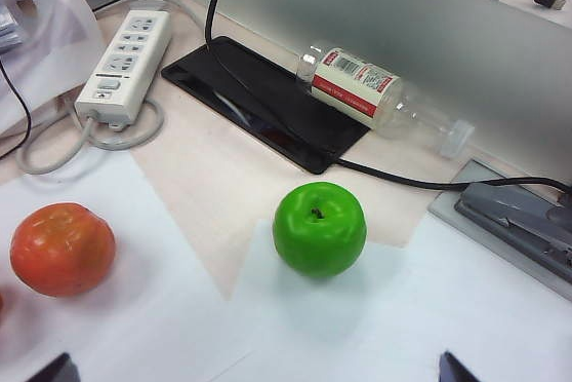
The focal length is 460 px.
- From the camera's view, to reach the plastic bottle, which way must the grey stapler travel horizontally?
- left
- To get the grey stapler to the plastic bottle, which way does it have to go in the frame: down or up?
- up
- With a forward move of 0.4 metres, do the fingertips end up short of where they'd be level with the grey stapler? True or false?
- false
